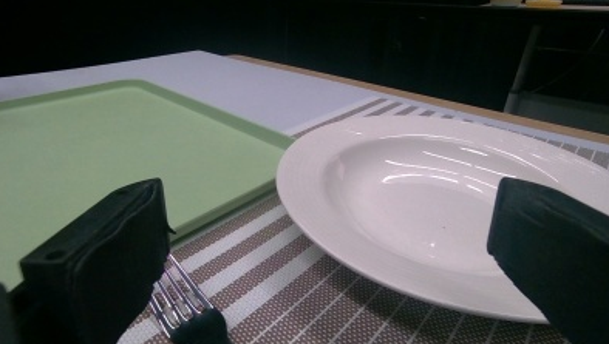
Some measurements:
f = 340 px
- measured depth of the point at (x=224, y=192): 10 inches
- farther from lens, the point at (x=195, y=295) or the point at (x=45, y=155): The point at (x=45, y=155)
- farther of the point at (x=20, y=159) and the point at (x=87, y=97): The point at (x=87, y=97)
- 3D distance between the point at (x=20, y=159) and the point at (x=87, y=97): 7 inches
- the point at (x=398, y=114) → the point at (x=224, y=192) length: 10 inches
